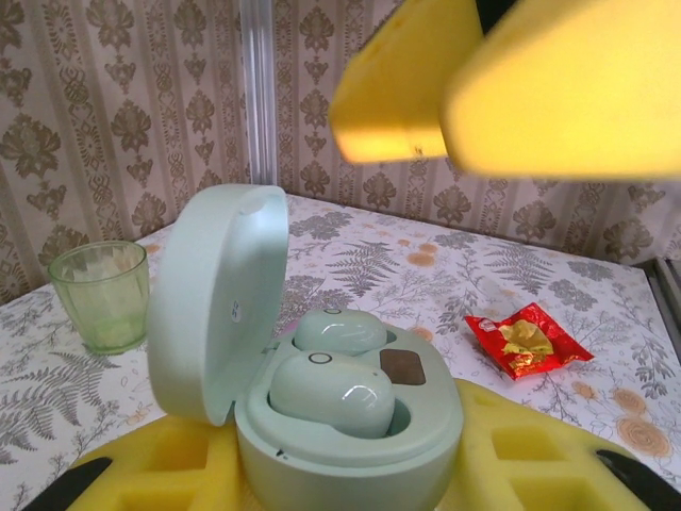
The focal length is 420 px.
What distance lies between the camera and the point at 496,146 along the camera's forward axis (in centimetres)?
6.5

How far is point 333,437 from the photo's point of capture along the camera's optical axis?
0.059m

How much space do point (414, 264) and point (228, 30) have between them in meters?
0.519

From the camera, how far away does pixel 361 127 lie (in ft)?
0.358

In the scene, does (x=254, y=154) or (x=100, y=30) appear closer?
(x=100, y=30)

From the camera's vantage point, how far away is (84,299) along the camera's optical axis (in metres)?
0.364

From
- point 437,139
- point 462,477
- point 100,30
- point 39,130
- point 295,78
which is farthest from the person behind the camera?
point 295,78

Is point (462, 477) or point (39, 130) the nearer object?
point (462, 477)

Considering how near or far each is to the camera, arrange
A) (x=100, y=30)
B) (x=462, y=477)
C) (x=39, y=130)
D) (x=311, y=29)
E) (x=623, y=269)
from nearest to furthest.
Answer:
(x=462, y=477) < (x=39, y=130) < (x=100, y=30) < (x=623, y=269) < (x=311, y=29)

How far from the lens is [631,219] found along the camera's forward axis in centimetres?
63.9

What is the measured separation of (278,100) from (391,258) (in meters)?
0.421

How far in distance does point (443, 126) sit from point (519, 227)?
711 millimetres

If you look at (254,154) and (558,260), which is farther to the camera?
(254,154)

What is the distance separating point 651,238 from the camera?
638 mm

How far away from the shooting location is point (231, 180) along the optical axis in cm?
82.2

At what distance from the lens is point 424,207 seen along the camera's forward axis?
77.6cm

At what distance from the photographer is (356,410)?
0.063 meters

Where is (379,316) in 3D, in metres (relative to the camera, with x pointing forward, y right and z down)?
(0.484, 0.041, 0.071)

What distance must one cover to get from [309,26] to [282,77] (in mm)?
106

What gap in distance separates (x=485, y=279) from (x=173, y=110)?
54.1cm

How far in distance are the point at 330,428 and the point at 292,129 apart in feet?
2.695

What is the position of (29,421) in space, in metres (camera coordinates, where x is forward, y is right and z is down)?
(0.336, -0.258, 0.135)

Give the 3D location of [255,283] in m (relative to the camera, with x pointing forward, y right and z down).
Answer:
(0.090, -0.019, 0.006)
